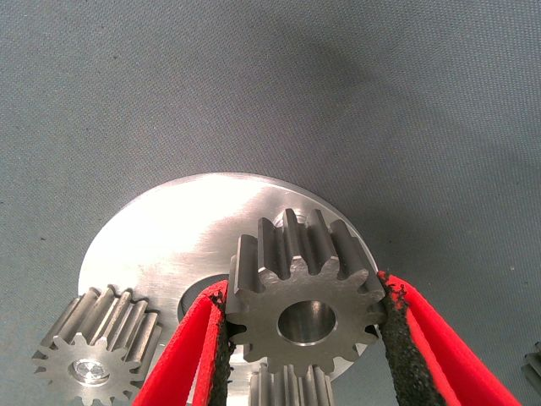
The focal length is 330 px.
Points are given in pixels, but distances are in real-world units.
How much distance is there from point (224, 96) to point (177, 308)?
0.094 meters

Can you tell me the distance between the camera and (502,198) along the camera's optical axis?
0.449 feet

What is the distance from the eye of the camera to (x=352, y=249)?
0.084 meters

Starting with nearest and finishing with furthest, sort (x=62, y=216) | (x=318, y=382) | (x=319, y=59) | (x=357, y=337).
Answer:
(x=357, y=337) < (x=319, y=59) < (x=62, y=216) < (x=318, y=382)

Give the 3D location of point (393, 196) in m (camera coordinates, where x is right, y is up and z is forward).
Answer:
(0.049, 0.001, 0.134)

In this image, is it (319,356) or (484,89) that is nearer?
(319,356)

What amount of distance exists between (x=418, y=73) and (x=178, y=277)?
123 mm

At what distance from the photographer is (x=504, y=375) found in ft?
0.605

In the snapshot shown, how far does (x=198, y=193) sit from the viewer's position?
0.124 meters

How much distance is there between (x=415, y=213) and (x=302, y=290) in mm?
82

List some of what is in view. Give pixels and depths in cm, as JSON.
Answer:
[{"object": "smaller gear", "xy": [304, 308], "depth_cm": 9.1}, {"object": "plate", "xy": [186, 229], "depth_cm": 12.9}]

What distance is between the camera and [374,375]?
182 millimetres

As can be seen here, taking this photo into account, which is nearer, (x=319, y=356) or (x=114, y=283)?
(x=319, y=356)

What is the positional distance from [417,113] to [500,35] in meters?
0.036

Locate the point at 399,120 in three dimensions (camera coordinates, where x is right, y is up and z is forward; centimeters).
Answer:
(4.6, 2.9, 12.1)

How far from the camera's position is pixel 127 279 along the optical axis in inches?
5.42

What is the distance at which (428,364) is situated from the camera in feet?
0.212

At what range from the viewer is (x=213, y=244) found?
0.434 feet
